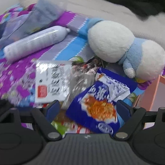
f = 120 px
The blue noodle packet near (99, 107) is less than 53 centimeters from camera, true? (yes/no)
yes
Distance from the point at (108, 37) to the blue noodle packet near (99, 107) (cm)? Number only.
17.3
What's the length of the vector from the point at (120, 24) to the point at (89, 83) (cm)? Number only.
17.6
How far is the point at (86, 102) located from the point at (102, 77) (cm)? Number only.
6.6
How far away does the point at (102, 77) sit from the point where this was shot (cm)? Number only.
25.3
